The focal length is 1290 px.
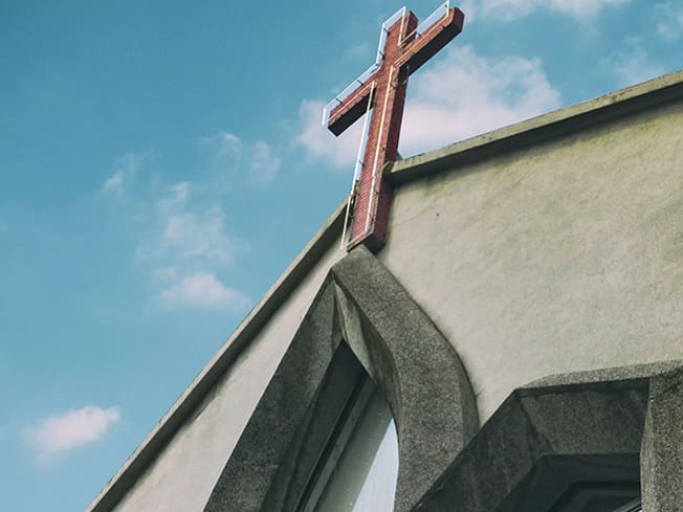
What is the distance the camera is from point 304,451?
9.96 meters

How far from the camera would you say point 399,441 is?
344 inches

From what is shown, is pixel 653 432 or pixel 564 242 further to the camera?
pixel 564 242

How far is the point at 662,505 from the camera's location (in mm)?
5623

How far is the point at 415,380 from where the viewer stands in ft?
27.1

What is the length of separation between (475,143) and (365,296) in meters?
1.44

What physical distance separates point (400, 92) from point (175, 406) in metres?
3.58

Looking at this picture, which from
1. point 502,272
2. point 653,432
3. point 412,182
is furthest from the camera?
point 412,182

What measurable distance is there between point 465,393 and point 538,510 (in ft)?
3.24

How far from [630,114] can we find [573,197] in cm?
66

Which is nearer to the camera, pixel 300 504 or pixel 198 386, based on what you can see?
pixel 300 504

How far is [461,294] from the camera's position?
29.1ft

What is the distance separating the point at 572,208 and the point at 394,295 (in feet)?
5.59

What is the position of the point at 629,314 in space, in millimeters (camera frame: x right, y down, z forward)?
(1579, 322, 7018)

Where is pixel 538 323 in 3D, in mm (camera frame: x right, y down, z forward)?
(1199, 407, 7783)

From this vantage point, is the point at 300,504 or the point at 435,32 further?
the point at 435,32

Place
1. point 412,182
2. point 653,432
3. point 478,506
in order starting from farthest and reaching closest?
point 412,182 > point 478,506 > point 653,432

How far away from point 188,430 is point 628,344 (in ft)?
18.3

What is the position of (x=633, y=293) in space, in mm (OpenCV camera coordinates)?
(1620, 209, 7095)

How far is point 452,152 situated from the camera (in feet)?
32.9

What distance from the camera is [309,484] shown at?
990 cm

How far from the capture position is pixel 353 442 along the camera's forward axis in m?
9.80

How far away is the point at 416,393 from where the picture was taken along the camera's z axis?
814 cm
